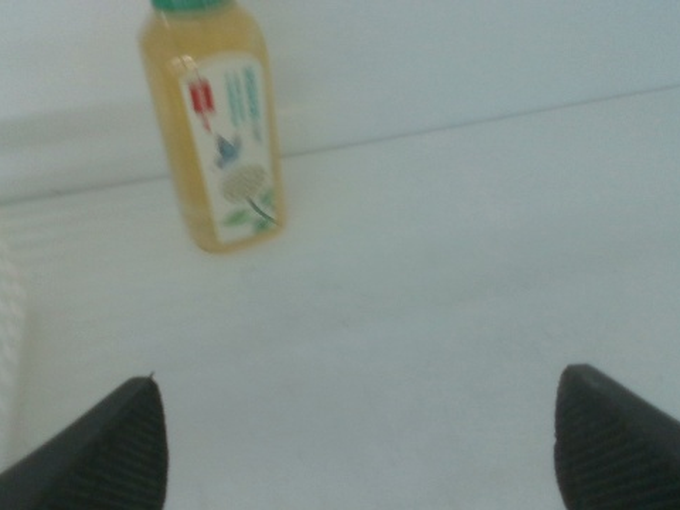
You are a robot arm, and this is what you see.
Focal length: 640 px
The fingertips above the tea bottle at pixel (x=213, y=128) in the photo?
No.

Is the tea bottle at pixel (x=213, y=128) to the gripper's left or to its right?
The tea bottle at pixel (x=213, y=128)? left.

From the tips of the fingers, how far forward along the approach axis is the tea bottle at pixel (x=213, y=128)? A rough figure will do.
About 23 cm along the axis.

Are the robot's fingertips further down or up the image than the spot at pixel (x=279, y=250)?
In the image, the robot's fingertips appear further down.

